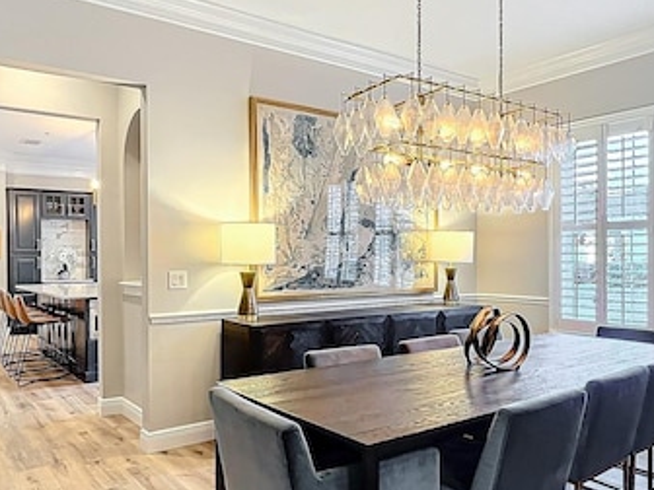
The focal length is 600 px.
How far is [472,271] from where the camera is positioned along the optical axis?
606cm

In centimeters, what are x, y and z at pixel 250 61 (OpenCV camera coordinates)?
(-56, -136, 453)

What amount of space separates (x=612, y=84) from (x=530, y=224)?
1.38 metres

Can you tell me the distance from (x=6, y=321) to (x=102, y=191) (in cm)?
413

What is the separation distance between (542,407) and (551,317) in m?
3.56

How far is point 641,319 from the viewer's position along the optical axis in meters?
4.59

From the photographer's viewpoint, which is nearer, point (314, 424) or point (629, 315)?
point (314, 424)

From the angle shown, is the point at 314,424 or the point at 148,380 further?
the point at 148,380

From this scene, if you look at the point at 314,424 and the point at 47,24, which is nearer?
the point at 314,424

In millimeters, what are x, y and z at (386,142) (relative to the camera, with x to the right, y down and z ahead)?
(294, -498, 2953)

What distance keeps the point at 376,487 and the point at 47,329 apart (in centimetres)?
683

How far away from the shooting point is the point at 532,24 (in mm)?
4444

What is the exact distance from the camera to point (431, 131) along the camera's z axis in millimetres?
2898

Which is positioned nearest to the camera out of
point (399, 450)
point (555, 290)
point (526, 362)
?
point (399, 450)

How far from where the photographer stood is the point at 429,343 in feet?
11.5

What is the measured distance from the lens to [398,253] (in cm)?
541

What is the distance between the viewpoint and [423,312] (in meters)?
4.90

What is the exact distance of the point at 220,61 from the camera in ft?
14.4

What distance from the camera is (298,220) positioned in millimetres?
4756

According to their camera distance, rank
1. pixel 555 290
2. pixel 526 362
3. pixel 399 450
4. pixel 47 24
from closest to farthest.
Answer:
pixel 399 450, pixel 526 362, pixel 47 24, pixel 555 290

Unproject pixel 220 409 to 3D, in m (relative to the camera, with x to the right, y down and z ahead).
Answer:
(-0.36, 0.57, 2.08)

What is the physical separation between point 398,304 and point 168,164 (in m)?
2.35

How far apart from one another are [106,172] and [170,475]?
2.60 metres
